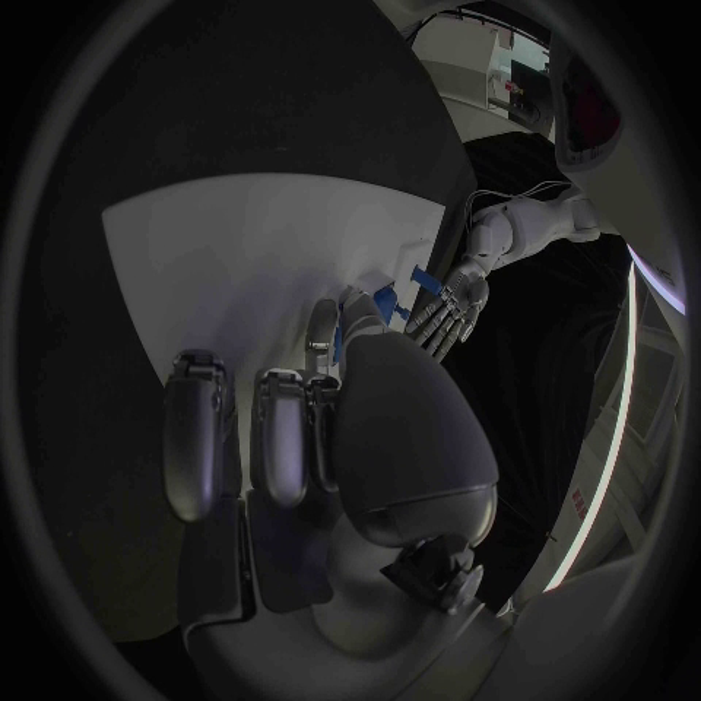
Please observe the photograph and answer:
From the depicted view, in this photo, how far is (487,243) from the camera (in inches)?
13.61

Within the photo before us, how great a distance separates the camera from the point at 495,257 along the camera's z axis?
352mm

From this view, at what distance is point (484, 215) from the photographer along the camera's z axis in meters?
0.36
